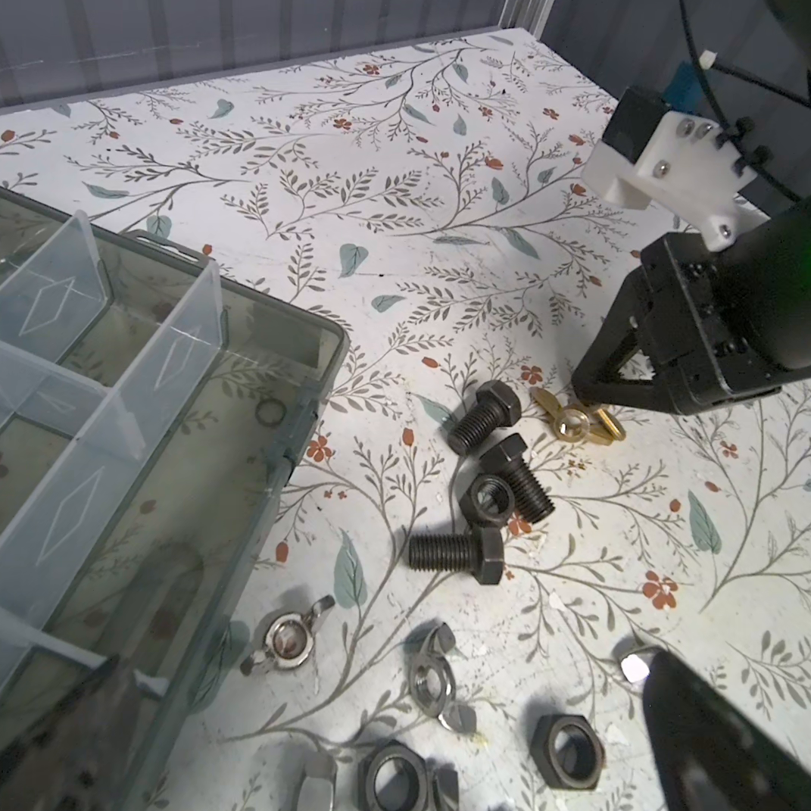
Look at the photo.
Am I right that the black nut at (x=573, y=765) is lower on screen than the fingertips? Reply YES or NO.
YES
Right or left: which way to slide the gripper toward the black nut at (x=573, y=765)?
right
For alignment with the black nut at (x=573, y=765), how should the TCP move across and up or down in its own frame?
2.8 in to the right, 4.7 in down
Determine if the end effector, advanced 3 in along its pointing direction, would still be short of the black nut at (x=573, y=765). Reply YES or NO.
NO
